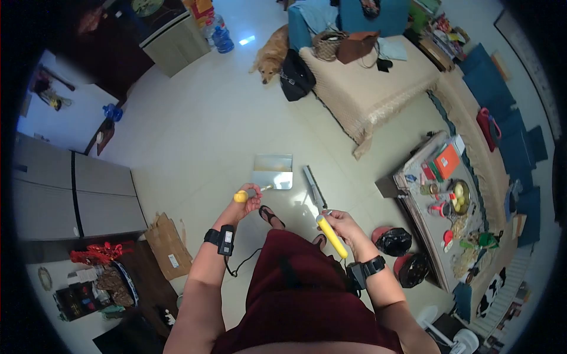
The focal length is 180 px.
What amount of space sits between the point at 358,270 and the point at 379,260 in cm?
5.8

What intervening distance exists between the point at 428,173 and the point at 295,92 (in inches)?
45.45

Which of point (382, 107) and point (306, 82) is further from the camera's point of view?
point (306, 82)

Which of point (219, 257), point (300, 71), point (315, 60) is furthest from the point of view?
point (300, 71)

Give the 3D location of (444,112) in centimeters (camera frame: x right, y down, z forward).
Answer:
(156.6, -70.0, 125.0)

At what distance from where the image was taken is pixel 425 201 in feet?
2.916

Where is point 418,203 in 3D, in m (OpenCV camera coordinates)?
(0.779, 0.131, 0.901)

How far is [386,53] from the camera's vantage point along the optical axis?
0.982 metres

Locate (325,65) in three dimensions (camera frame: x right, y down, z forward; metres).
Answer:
(0.252, -0.824, 1.082)

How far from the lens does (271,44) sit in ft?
4.456

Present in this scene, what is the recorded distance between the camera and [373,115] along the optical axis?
1.020m

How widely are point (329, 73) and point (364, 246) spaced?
1.155 m

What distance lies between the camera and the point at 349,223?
41.9 centimetres

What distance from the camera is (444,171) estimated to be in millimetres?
746

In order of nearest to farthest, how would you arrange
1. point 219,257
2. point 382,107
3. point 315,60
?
point 219,257, point 382,107, point 315,60

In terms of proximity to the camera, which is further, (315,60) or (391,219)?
(391,219)

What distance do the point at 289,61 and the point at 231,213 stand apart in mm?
1280

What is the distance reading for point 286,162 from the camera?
1202mm

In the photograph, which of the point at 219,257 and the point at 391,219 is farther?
the point at 391,219

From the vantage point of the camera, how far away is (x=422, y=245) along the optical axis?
1033mm

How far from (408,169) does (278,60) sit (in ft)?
4.566

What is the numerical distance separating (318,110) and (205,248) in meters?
1.329

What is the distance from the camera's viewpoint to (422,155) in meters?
0.935
